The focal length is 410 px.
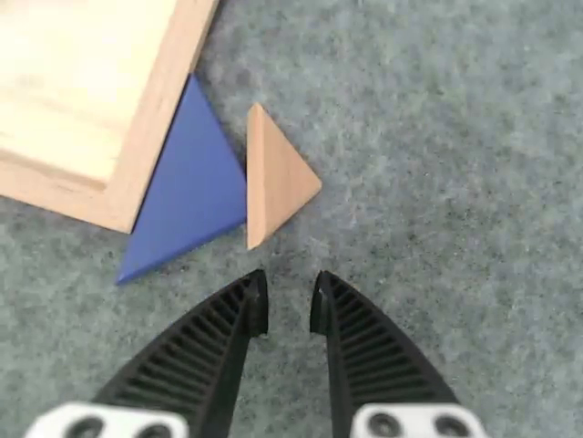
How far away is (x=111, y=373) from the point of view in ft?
0.419

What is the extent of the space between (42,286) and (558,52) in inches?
7.86

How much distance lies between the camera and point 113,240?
129mm

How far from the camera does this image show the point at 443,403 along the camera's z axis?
0.080 meters

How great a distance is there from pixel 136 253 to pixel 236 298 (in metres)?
0.034

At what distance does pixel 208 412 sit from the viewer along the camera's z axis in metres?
0.080

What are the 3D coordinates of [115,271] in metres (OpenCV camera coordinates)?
(-0.053, 0.018, 0.129)

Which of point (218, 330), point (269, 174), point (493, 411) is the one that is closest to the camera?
point (218, 330)

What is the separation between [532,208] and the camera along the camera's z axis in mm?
155

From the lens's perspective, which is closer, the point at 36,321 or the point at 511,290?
the point at 36,321

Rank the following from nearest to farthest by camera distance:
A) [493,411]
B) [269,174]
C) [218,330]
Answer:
[218,330] → [269,174] → [493,411]

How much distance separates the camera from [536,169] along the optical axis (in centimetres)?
15.6

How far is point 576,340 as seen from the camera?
15.6cm

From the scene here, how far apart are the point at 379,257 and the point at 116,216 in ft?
0.284

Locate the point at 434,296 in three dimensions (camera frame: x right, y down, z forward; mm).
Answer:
(52, 29, 147)

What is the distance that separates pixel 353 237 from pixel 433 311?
39 millimetres

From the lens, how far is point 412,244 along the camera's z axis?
0.146 metres

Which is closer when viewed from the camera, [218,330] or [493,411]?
[218,330]

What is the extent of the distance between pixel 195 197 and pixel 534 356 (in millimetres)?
135

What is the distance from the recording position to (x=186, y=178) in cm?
12.8

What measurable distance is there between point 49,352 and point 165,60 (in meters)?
0.095

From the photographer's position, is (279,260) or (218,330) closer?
(218,330)

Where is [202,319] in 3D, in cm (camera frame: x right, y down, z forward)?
(-2.1, 2.7, 10.5)
